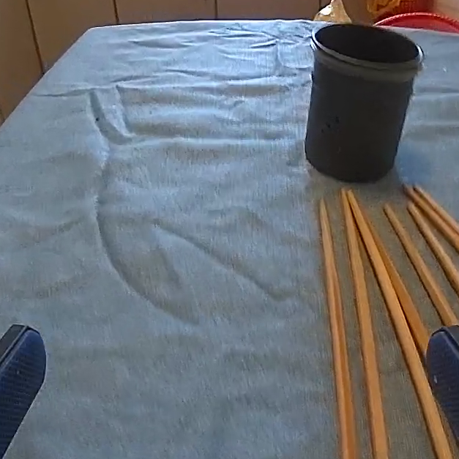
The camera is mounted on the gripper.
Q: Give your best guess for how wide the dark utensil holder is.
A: 7.1 cm.
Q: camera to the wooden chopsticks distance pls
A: 22.3 cm.
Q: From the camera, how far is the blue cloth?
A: 27.5 cm.
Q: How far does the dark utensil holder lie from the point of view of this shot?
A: 29.7 cm.
